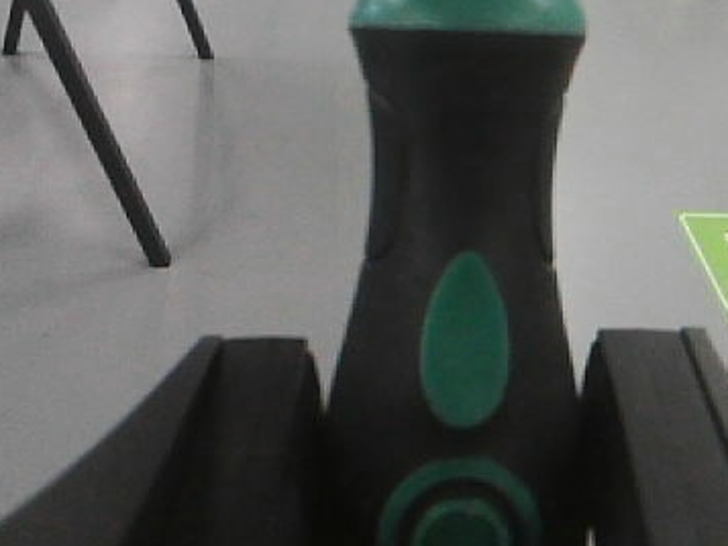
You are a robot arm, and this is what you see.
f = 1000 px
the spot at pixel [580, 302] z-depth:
1.92 m
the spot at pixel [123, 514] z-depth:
0.08 m
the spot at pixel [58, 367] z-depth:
1.76 m
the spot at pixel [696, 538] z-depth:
0.08 m
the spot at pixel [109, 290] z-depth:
1.93 m
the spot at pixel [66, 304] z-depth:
1.90 m
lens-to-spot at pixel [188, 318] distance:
1.87 m
